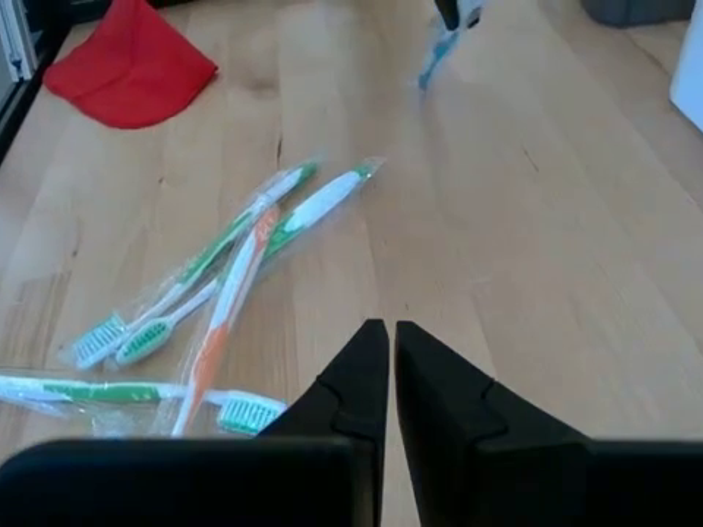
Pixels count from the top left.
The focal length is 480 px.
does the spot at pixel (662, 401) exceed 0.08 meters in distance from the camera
yes
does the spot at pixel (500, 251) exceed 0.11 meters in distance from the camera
yes
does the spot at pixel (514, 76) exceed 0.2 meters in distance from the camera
yes
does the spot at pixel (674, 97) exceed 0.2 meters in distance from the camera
yes
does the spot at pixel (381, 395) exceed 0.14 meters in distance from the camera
no
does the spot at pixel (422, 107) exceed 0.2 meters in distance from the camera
yes
